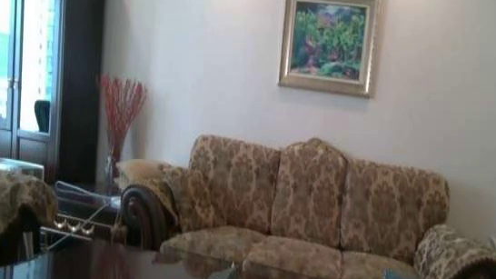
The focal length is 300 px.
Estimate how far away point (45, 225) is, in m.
1.56
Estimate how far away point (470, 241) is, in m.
1.63
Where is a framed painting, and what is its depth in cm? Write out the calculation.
Position in the image: (330, 23)
Edge pixels: (283, 36), (375, 45)
Size in the image = √((375 - 283)² + (45 - 36)²) = 92 px
Physical size ≈ 78.2 cm
Distance from the camera = focal length · physical size / size in the image = 300 · 78.2 / 92 = 255.0 cm
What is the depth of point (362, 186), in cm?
221.2
